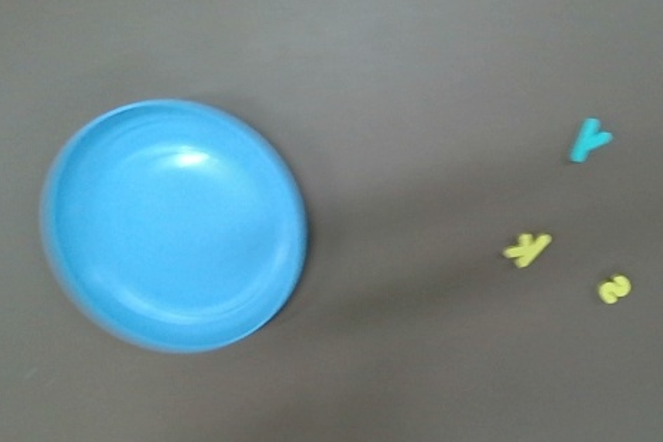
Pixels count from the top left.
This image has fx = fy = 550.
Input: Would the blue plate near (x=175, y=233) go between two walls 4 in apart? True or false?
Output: false
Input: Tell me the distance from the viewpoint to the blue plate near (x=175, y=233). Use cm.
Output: Approximately 44.1 cm.
